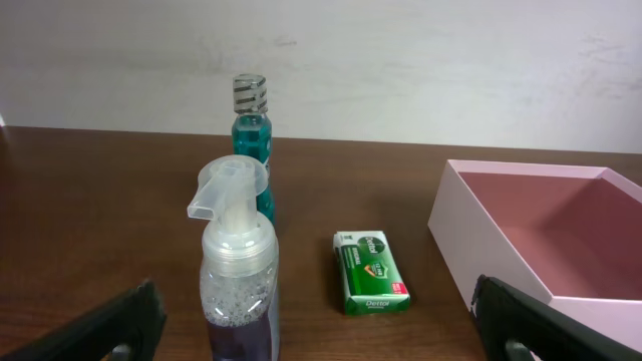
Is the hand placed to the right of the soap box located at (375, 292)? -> No
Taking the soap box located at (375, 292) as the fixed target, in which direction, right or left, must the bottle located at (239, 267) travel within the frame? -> Right
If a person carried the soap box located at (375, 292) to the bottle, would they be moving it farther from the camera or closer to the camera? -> Closer
